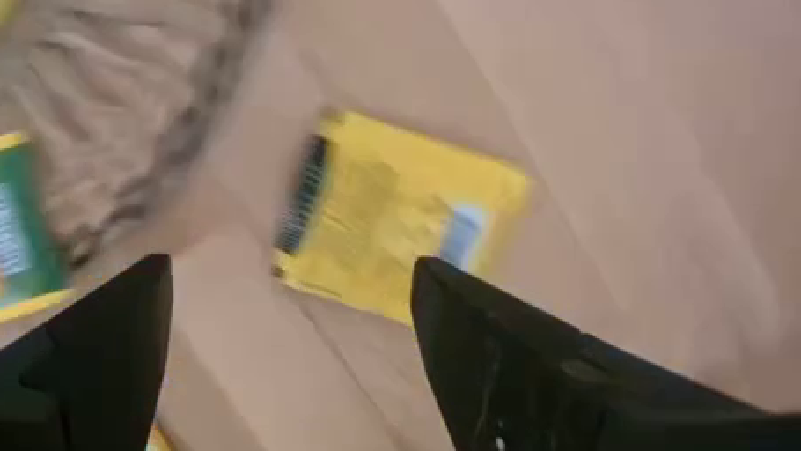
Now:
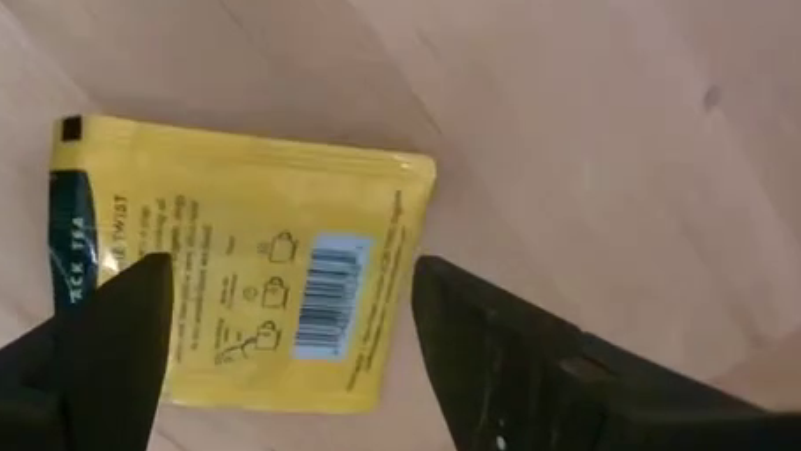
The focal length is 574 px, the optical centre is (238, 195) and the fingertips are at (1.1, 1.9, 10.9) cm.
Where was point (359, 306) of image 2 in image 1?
[472, 256]
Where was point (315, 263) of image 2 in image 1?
[452, 222]
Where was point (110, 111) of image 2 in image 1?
[356, 111]
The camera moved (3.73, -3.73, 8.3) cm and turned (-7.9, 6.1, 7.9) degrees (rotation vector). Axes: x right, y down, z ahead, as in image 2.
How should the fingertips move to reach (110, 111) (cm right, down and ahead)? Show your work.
Same point in image 1: (356, 111)
Lens distortion: small
Without the rotation = (356, 111) rotated by (7.9, -6.1, -7.9) degrees = (278, 18)
Parallax in x = 278 − 110 = 168 px
Pixels from centre = 278 − 238 = 40 px
Depth = (focal length × move right − pixels from centre × move ahead) ÷ parallax = (574 × 3.73 − 40 × 8.3) ÷ 168 = (2141.02 − 332) ÷ 168 = 1809.02 ÷ 168 = 10.8 cm
Right of the camera = (x − centre x) × depth ÷ focal length = (110 − 238) × 10.8 ÷ 574 = -2.4 cm
Down from the camera = (y − centre y) × depth ÷ focal length = (111 − 195) × 10.8 ÷ 574 = -1.6 cm
Offset = (right, down, depth) − fingertips = (-2.4, -1.6, 10.8) − (1.1, 1.9, 10.9) = (-3.5, -3.5, -0.1) cm
If I closed now, would that point be between the fingertips? no
